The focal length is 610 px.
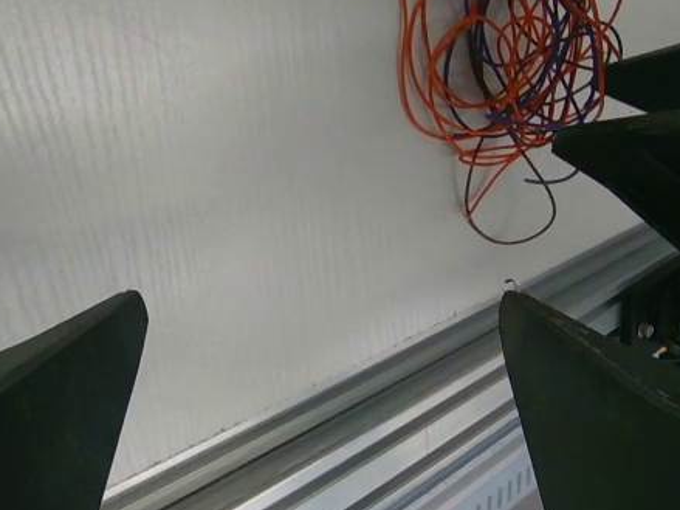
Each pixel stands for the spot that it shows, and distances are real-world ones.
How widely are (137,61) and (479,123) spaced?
18.8 centimetres

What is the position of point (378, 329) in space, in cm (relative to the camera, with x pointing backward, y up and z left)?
(-31.4, -3.9, -1.8)

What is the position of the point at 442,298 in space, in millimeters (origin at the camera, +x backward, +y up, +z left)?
(-342, -25, -55)

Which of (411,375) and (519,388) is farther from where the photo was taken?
(411,375)

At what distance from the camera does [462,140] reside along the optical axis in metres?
0.319

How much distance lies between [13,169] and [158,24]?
71mm

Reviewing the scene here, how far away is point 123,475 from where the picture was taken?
23.8cm

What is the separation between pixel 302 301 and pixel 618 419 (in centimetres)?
19.6

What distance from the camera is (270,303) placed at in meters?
0.265

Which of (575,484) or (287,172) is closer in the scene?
(575,484)

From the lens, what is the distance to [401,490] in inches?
14.05

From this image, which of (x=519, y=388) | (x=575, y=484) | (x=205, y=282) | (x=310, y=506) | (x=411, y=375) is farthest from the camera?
(x=411, y=375)

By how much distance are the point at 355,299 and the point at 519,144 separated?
124 millimetres

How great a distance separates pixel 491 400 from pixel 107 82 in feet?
1.011

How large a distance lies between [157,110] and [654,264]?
0.450m

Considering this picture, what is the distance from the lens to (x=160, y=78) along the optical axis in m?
0.212

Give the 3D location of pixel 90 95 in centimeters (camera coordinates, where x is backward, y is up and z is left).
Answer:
(-19.8, 5.4, 8.5)

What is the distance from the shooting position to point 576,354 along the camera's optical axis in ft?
0.345

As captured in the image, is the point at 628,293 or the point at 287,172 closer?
the point at 287,172

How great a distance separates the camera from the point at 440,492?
38.2cm

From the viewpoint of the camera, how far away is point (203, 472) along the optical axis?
0.873 feet

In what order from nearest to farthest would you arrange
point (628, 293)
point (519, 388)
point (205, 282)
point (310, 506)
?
point (519, 388) < point (205, 282) < point (310, 506) < point (628, 293)

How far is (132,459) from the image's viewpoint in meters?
0.239
